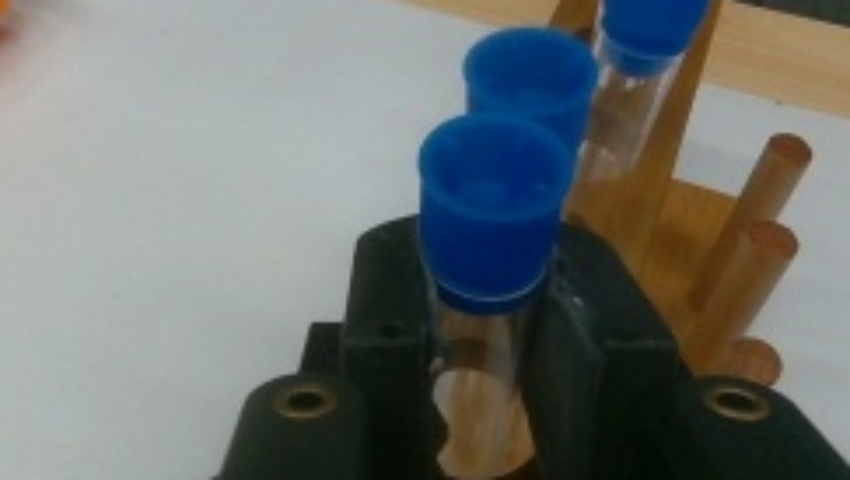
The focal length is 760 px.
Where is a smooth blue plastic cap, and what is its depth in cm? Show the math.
Position in the image: (529, 64)
Endpoints: (467, 52), (588, 98)
Size in the image = √((588 - 467)² + (98 - 52)²) = 129 px
True size ≈ 1.3 cm
Depth = focal length × true size / size in the image = 760 × 1.3 / 129 = 7.7 cm
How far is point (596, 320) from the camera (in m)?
0.077
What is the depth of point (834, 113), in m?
0.311
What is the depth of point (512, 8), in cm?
36.2
